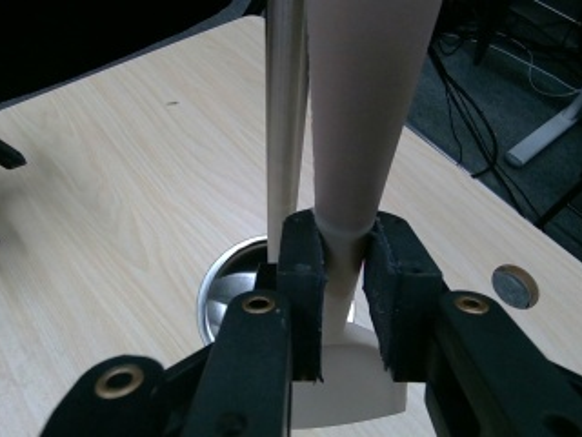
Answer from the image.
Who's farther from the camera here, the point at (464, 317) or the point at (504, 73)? the point at (504, 73)
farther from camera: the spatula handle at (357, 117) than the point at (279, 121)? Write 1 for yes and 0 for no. 0
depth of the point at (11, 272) 0.382 m
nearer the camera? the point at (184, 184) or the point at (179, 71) the point at (184, 184)
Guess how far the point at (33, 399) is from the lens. 0.323 m
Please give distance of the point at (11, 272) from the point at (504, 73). 1.795 m
